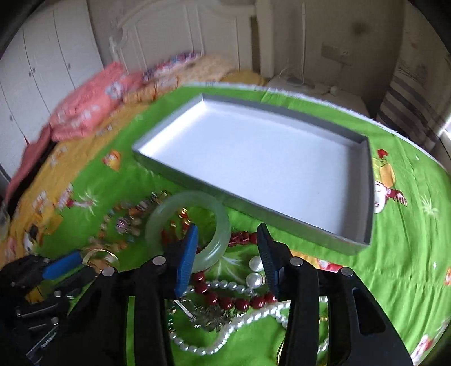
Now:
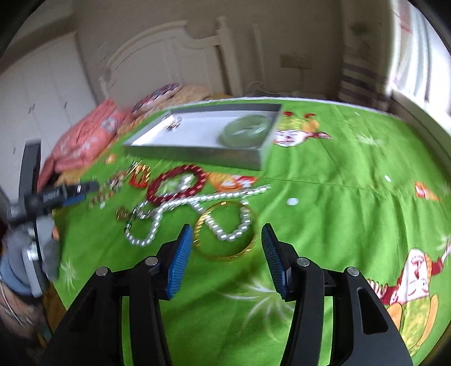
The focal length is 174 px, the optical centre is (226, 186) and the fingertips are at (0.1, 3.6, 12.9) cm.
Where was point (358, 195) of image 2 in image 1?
[415, 290]
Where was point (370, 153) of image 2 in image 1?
[429, 228]
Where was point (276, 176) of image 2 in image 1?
[365, 268]
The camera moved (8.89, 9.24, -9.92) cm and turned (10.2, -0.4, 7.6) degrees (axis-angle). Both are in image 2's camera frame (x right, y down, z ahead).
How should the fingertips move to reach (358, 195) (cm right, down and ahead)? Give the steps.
In image 1: (415, 290)
Lens distortion: too large to triangulate
Depth by eye ≈ 15.2 cm
Right of the camera ≈ 14.6 cm
Down from the camera ≈ 1.0 cm
From the fingertips = (right, down, depth) − fingertips = (14.6, 1.0, 15.2) − (0.1, 3.6, 12.9) = (14.5, -2.6, 2.3) cm
Between the fingers? no
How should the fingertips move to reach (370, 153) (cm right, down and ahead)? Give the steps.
In image 1: (429, 228)
Lens distortion: too large to triangulate
Depth by eye ≈ 19.5 cm
Right of the camera ≈ 21.9 cm
Down from the camera ≈ -5.1 cm
From the fingertips = (right, down, depth) − fingertips = (21.9, -5.1, 19.5) − (0.1, 3.6, 12.9) = (21.8, -8.7, 6.6) cm
Between the fingers? no
